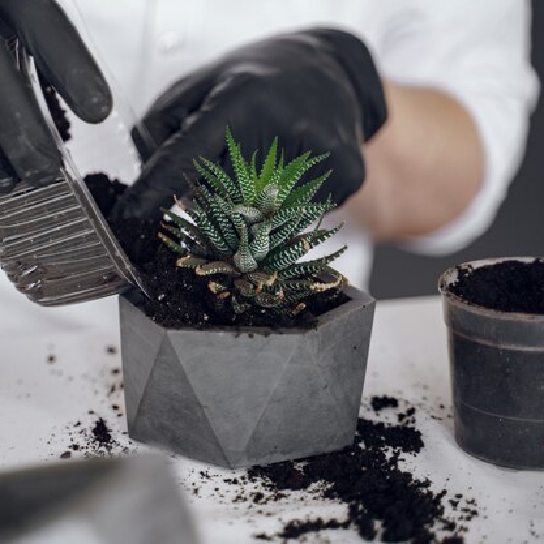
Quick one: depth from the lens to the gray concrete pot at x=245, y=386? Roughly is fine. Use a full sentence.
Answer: The camera is separated from the gray concrete pot at x=245, y=386 by 53 cm.
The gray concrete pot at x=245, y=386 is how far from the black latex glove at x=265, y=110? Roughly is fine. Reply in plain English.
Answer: Straight-line distance, the black latex glove at x=265, y=110 to the gray concrete pot at x=245, y=386: 16 cm.
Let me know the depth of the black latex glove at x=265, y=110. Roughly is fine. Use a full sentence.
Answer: The camera is separated from the black latex glove at x=265, y=110 by 62 cm.
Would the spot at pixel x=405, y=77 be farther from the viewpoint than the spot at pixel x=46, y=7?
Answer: yes
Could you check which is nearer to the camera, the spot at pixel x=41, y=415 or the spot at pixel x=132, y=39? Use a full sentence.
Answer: Between the spot at pixel x=41, y=415 and the spot at pixel x=132, y=39, the lens is nearest to the spot at pixel x=41, y=415.
